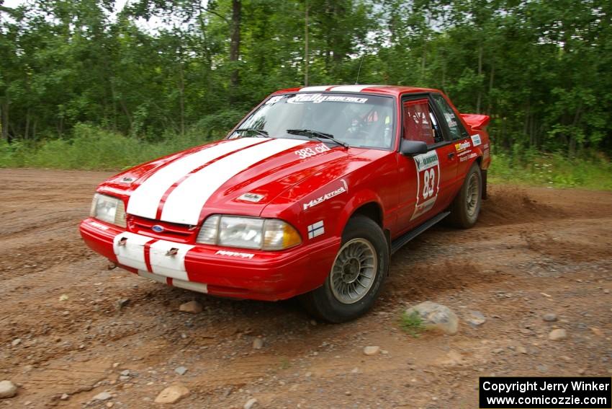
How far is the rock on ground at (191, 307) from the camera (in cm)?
364.5
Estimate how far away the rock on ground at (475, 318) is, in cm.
343.2
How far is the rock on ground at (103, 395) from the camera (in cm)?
268.8
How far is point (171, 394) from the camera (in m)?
2.69
